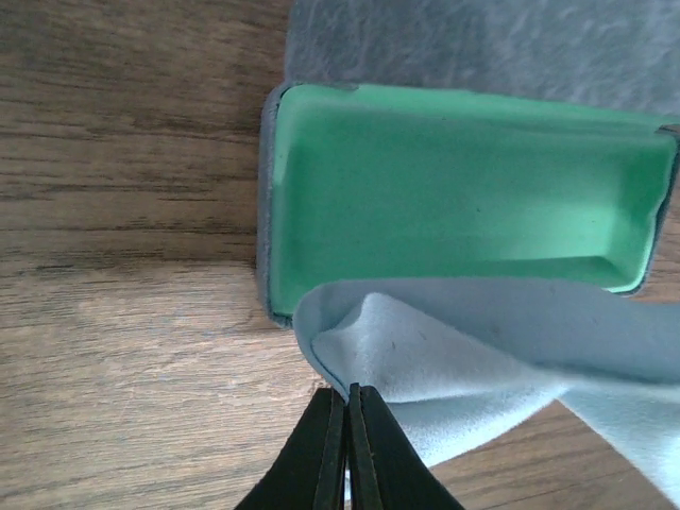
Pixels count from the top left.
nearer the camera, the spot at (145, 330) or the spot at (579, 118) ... The spot at (145, 330).
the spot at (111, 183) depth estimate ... 0.105 m.
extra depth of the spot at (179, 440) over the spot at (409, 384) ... 0.031 m.
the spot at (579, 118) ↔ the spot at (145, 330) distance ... 0.158 m.
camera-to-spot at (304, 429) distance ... 0.070 m.
